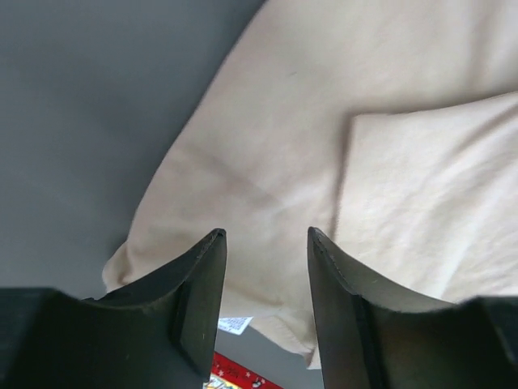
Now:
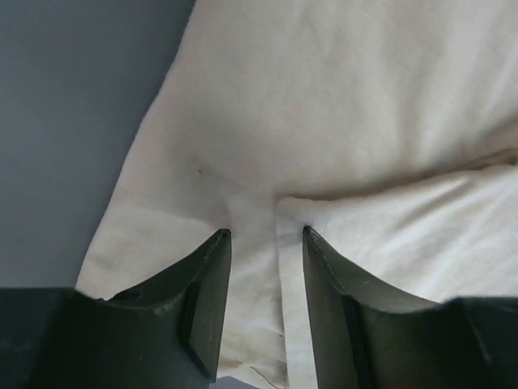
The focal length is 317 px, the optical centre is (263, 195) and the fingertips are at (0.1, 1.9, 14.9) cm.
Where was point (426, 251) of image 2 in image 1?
[482, 179]
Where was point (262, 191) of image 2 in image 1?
[337, 106]
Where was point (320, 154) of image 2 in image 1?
[393, 71]
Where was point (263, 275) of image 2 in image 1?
[321, 201]
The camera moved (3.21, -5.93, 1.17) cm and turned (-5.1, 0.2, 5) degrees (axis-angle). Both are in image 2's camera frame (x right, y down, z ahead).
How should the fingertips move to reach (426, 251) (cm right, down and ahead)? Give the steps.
In image 1: (482, 179)
Lens distortion: small
Without the rotation = (482, 179) rotated by (5.1, -0.2, -5) degrees = (479, 131)
Disparity in y = 131 - 251 = -120 px
Pixels from centre = 131 - 195 = -64 px
Depth = (focal length · move down - pixels from centre · move ahead) / disparity = (317 · (-5.93) - (-64) · 1.17) / (-120) = (-1879.81 - (-74.88)) / (-120) = -1804.93 / (-120) = 15.0 cm
Right of the camera = (x - centre x) · depth / focal length = (426 - 263) · 15.0 / 317 = 7.7 cm
Down from the camera = (y - centre y) · depth / focal length = (251 - 195) · 15.0 / 317 = 2.6 cm
Offset = (right, down, depth) - fingertips = (7.7, 2.6, 15.0) - (0.1, 1.9, 14.9) = (7.6, 0.7, 0.1) cm
Would the fingertips close on that exact spot? no
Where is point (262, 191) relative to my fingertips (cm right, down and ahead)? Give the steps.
In image 1: (337, 106)
Lens distortion: small
Without the rotation = (337, 106) rotated by (5.1, -0.2, -5) degrees = (329, 68)
Disparity in y = 68 - 191 = -123 px
Pixels from centre = 68 - 195 = -127 px
Depth = (focal length · move down - pixels from centre · move ahead) / disparity = (317 · (-5.93) - (-127) · 1.17) / (-123) = (-1879.81 - (-148.59)) / (-123) = -1731.22 / (-123) = 14.1 cm
Right of the camera = (x - centre x) · depth / focal length = (262 - 263) · 14.1 / 317 = 0.0 cm
Down from the camera = (y - centre y) · depth / focal length = (191 - 195) · 14.1 / 317 = -0.2 cm
Offset = (right, down, depth) - fingertips = (0.0, -0.2, 14.1) - (0.1, 1.9, 14.9) = (-0.1, -2.1, -0.8) cm
Would the fingertips close on that exact spot? no
